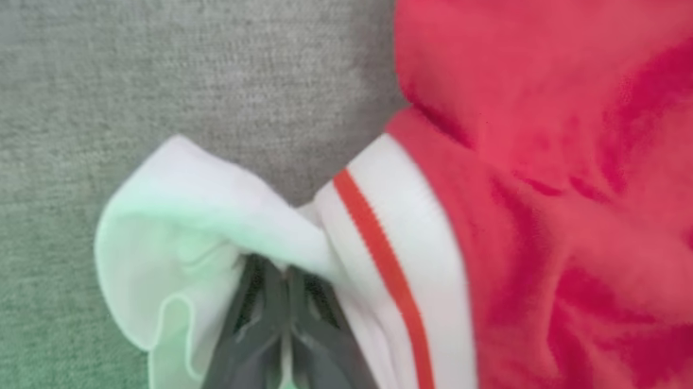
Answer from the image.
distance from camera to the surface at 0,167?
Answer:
3 in
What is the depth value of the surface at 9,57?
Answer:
3 in
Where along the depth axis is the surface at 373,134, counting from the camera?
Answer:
4 in
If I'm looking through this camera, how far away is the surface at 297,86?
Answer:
4 in
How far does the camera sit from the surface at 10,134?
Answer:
3 in
